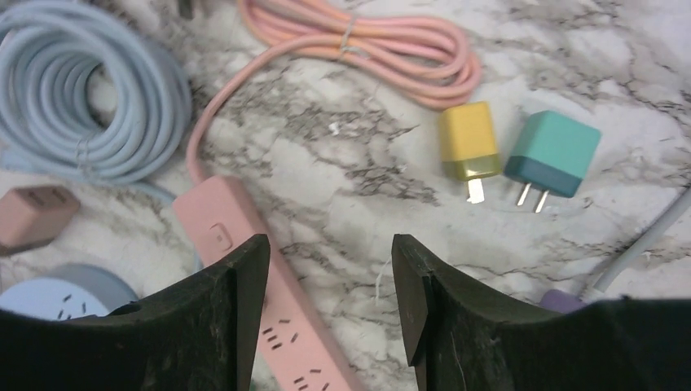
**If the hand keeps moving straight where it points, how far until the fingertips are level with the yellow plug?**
8.0 cm.

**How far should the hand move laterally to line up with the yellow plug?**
Right: 7.7 cm.

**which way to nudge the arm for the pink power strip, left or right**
Left.

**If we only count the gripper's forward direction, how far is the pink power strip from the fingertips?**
6.2 cm.

